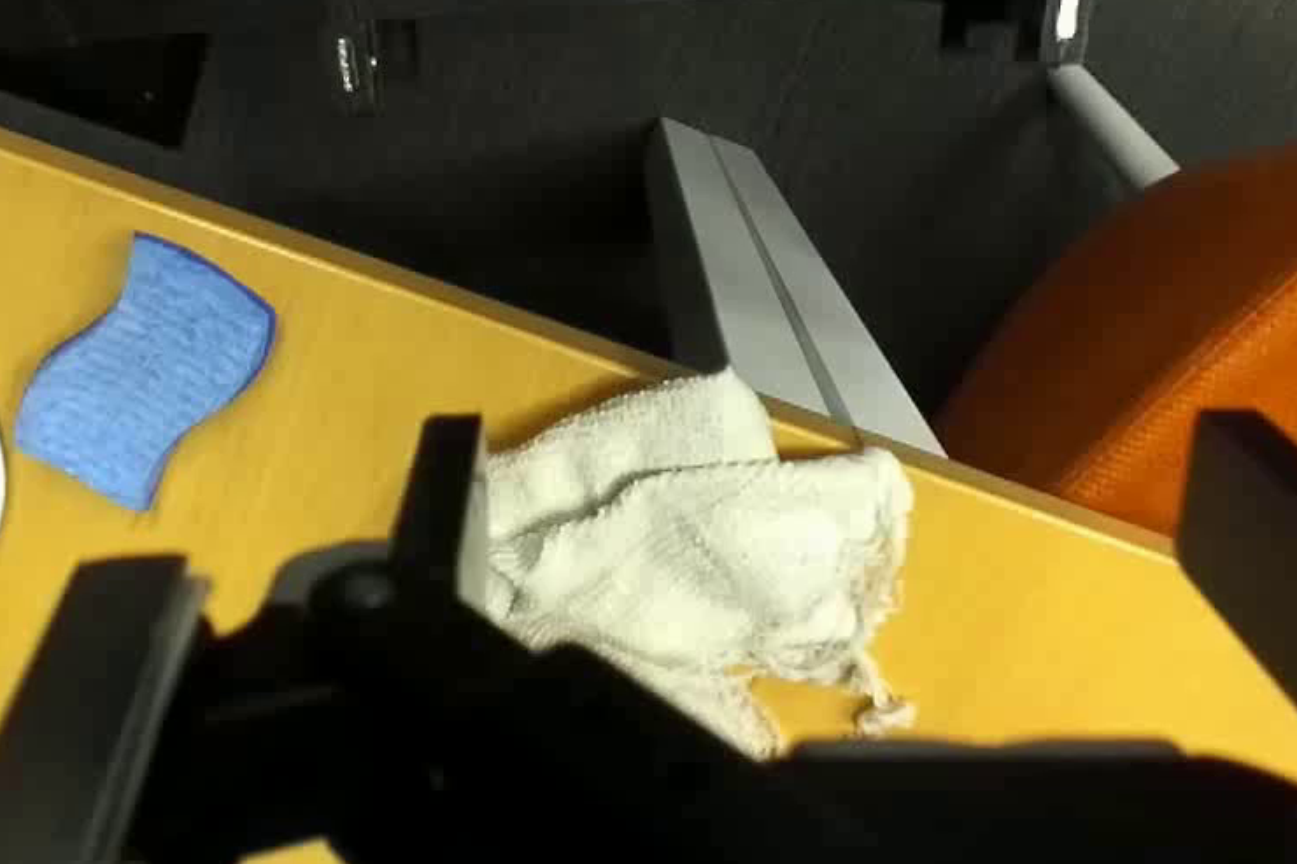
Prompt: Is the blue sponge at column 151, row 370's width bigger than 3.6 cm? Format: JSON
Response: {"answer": true}

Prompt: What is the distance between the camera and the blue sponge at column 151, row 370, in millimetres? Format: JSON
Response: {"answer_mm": 536}

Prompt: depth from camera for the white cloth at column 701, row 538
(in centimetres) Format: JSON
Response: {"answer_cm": 54.0}

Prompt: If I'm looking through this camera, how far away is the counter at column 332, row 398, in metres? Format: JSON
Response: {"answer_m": 0.554}

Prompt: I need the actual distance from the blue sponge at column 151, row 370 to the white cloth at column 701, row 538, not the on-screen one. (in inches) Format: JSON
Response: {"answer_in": 9.5}

